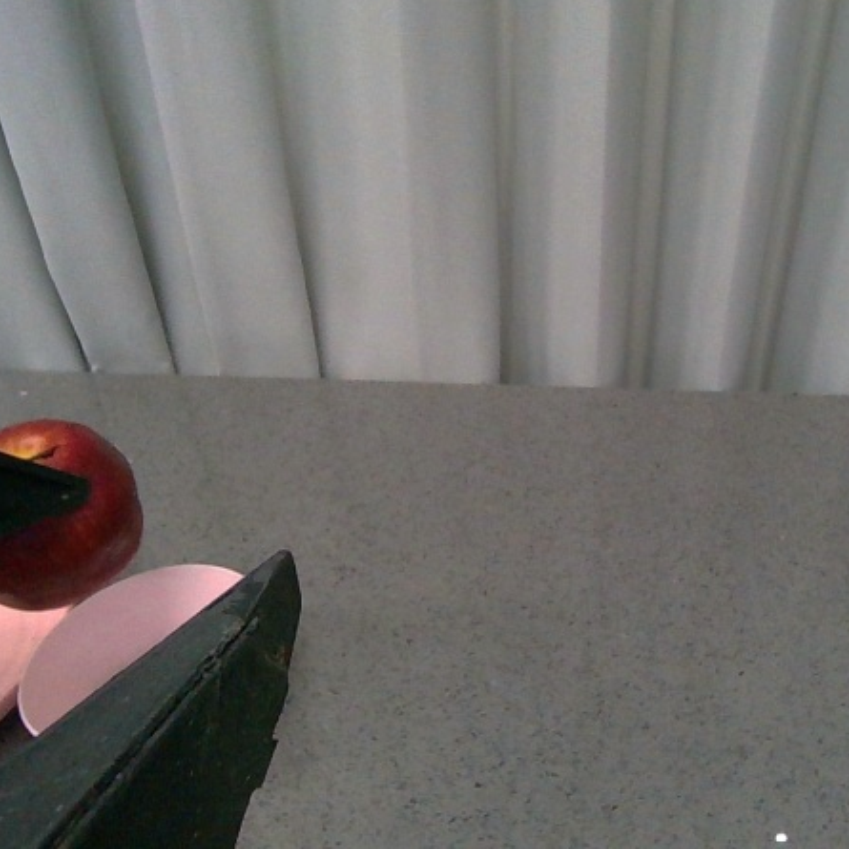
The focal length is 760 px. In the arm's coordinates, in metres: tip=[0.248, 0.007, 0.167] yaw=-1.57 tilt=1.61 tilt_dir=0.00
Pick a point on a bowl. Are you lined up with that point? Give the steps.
Bowl: at (115, 641)
Where the gripper would land if lowered vertically: below the picture
Offset right in the picture: about -0.245 m
Offset up in the picture: about 0.229 m
Picture right, in the arm's axes = (cos(yaw), sin(yaw)) = (cos(-1.57), sin(-1.57)) = (0.001, -1.000)
Picture up, in the arm's axes = (-sin(yaw), cos(yaw)) = (1.000, 0.001)
Move = offset right * picture right + offset up * picture up = -0.245 * (0.001, -1.000) + 0.229 * (1.000, 0.001) = (0.229, 0.245) m
New position = tip + move = (0.248, 0.007) + (0.229, 0.245) = (0.477, 0.252) m
Distance to move = sqrt(0.229^2 + 0.245^2) = 0.335 m
Lined up (within 0.02 m)? 0.335 >= 0.02, so no
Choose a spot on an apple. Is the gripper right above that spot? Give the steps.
Apple: at (54, 516)
Where the gripper would land if lowered vertically: below the picture
Offset right in the picture: about -0.185 m
Offset up in the picture: about 0.145 m
Picture right, in the arm's axes = (cos(yaw), sin(yaw)) = (cos(-1.57), sin(-1.57)) = (0.001, -1.000)
Picture up, in the arm's axes = (-sin(yaw), cos(yaw)) = (1.000, 0.001)
Move = offset right * picture right + offset up * picture up = -0.185 * (0.001, -1.000) + 0.145 * (1.000, 0.001) = (0.145, 0.185) m
New position = tip + move = (0.248, 0.007) + (0.145, 0.185) = (0.393, 0.192) m
Distance to move = sqrt(0.145^2 + 0.185^2) = 0.235 m
Lined up (within 0.02 m)? 0.235 >= 0.02, so no
